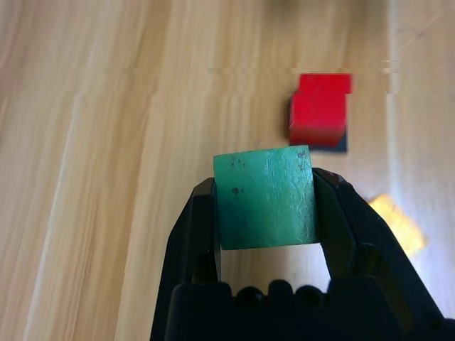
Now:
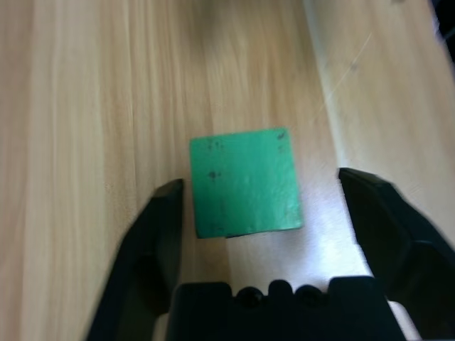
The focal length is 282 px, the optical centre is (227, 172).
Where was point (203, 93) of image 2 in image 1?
[291, 45]
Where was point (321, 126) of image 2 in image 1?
[383, 78]
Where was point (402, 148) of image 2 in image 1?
[451, 102]
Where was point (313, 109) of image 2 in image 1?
[378, 64]
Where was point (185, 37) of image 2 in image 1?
[284, 1]
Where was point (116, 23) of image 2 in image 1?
out of view
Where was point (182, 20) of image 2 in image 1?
out of view
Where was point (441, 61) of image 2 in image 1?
out of view
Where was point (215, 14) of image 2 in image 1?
out of view
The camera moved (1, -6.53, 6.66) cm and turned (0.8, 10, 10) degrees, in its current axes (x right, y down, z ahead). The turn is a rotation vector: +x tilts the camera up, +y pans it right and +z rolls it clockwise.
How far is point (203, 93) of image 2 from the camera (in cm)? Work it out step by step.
Same point in image 1: (291, 45)
Lens distortion: small
With the camera's turn undone = (291, 45) rotated by (-0.8, -10, -10) degrees = (219, 47)
Parallax in y = 47 - 93 = -46 px
Pixels from centre = 47 - 172 = -125 px
Depth = (focal length * move down - pixels from centre * move ahead) / parallax = (282 * (-6.53) - (-125) * 6.66) / (-46) = (-1841.46 - (-832.5)) / (-46) = -1008.96 / (-46) = 21.9 cm
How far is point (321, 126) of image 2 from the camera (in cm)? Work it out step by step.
Same point in image 1: (383, 78)
Lens distortion: small
With the camera's turn undone = (383, 78) rotated by (-0.8, -10, -10) degrees = (307, 69)
Parallax in y = 69 - 126 = -57 px
Pixels from centre = 69 - 172 = -103 px
Depth = (focal length * move down - pixels from centre * move ahead) / parallax = (282 * (-6.53) - (-103) * 6.66) / (-57) = (-1841.46 - (-685.98)) / (-57) = -1155.48 / (-57) = 20.3 cm
